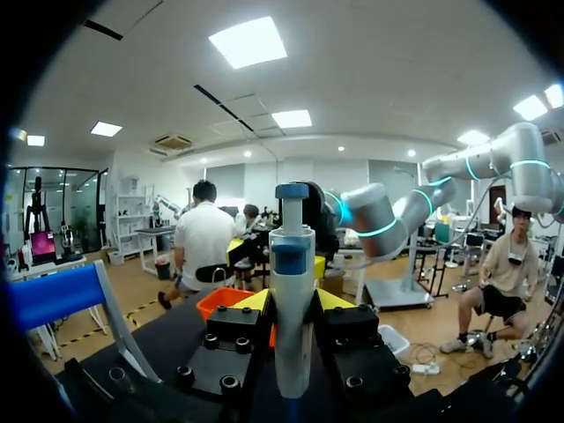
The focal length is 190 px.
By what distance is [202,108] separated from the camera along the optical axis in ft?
7.271

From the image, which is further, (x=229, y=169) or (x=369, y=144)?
(x=229, y=169)

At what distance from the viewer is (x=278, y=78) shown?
1.737 meters

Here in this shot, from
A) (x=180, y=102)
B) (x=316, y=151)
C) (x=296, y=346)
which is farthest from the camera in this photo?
(x=316, y=151)

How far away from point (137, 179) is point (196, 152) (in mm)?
1707

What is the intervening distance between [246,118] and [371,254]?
3142 millimetres

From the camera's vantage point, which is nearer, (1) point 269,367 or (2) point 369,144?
(1) point 269,367

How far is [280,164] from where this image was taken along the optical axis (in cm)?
540.1

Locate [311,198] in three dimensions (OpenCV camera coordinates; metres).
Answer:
(0.030, -0.031, 0.272)

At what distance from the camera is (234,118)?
2.731 metres

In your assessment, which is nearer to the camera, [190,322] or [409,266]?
[190,322]

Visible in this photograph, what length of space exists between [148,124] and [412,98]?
13.657ft

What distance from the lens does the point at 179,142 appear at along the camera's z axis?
3.294 metres

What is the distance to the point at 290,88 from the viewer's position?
1.967 metres

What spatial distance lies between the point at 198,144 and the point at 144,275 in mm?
3123

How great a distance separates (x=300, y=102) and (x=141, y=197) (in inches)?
169.93

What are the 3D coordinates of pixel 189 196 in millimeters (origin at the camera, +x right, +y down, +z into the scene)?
(-1716, -390, 2812)

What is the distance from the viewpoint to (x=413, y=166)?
15.166 ft

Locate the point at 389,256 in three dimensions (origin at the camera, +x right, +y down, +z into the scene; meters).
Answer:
(0.226, 0.082, 0.379)

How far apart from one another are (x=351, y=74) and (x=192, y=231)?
2.235m

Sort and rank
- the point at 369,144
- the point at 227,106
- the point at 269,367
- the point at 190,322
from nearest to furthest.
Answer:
1. the point at 269,367
2. the point at 190,322
3. the point at 227,106
4. the point at 369,144

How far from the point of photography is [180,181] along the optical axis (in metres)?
5.048

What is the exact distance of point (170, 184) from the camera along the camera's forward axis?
467.3cm
